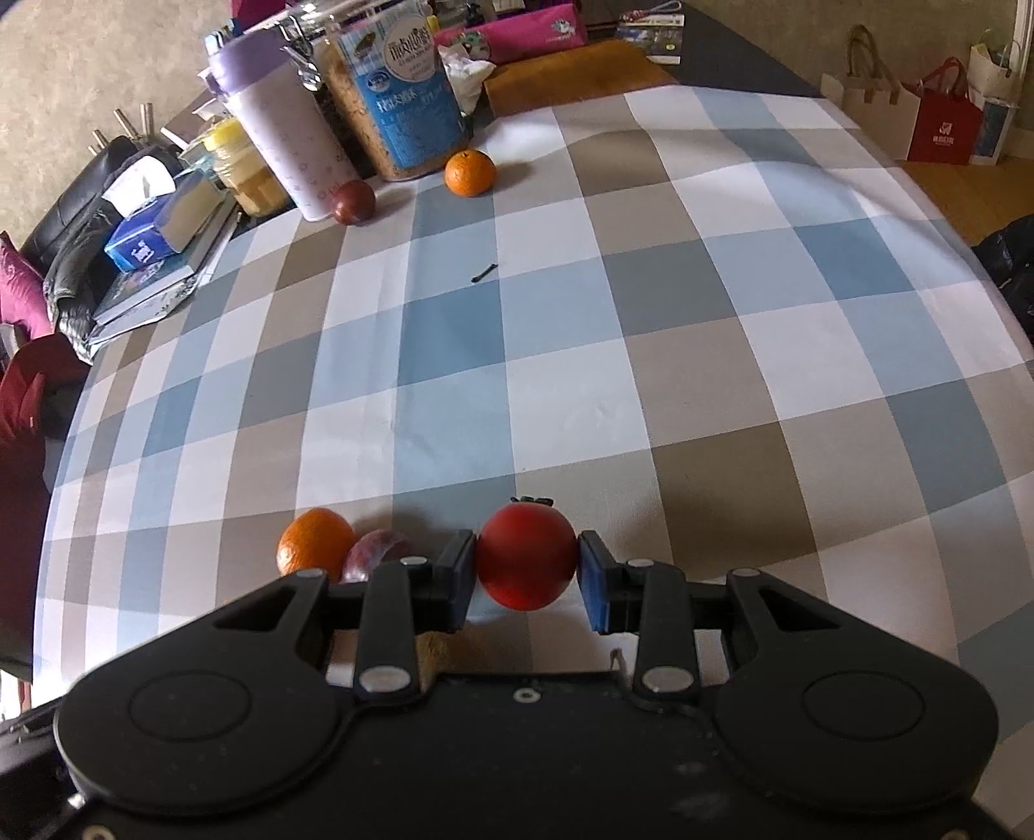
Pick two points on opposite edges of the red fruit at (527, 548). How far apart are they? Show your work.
Actual size ~ 3.3 cm
Edges: (527, 501), (527, 611)
Apparent size = 611 - 501 = 110 px
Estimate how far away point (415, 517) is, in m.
0.225
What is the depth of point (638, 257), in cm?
26.9
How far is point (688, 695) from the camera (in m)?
0.053
